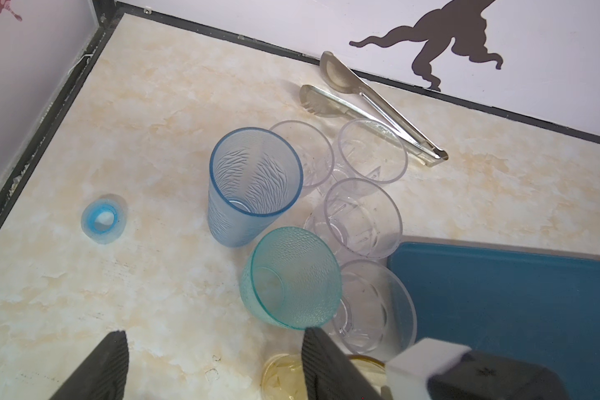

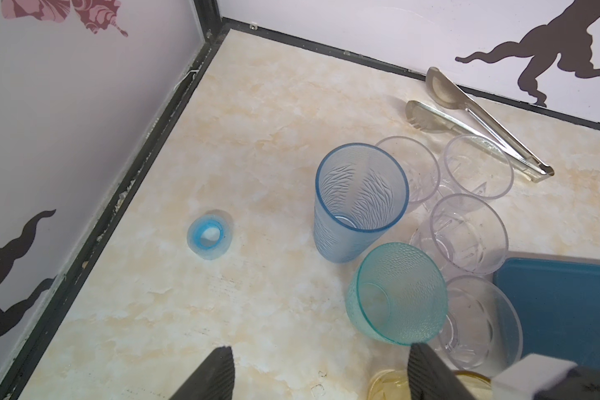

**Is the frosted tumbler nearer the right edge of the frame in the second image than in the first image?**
Yes.

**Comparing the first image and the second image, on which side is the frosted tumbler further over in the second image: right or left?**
Right.

